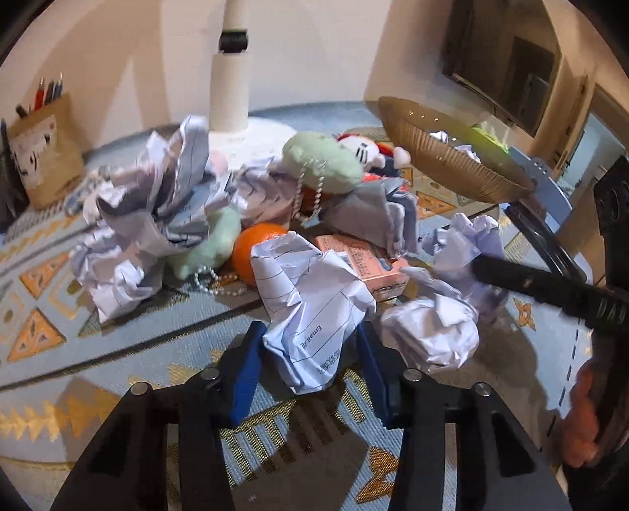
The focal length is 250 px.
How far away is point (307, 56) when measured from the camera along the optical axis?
28.7 centimetres

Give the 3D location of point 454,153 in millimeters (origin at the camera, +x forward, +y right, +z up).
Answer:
(209, 144, 106)

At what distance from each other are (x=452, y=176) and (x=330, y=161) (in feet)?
0.619

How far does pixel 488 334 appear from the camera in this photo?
15.1cm

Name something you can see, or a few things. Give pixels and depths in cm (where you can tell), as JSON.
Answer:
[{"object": "gold ribbed basket", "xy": [453, 157], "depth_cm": 21.4}, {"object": "pink box", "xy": [360, 262], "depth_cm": 14.8}, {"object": "brown pen holder", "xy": [47, 152]}, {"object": "crumpled paper ball", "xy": [313, 312], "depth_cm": 10.9}, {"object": "green plush", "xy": [324, 161], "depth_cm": 12.3}]

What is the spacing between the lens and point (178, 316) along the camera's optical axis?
124 millimetres

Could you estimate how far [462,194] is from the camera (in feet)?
0.878

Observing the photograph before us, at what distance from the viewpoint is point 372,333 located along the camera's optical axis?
103 mm

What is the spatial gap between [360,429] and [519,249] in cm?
30.5

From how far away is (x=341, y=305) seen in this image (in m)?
0.109

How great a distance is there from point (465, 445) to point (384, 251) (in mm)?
126

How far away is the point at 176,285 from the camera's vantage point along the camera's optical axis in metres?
0.136

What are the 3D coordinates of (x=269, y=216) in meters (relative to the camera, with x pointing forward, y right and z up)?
(0.147, -0.027, 0.024)

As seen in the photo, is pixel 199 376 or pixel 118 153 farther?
pixel 118 153

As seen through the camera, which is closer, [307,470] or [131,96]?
[307,470]

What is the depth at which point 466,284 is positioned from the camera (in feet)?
0.384

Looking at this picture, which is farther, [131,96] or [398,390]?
[131,96]
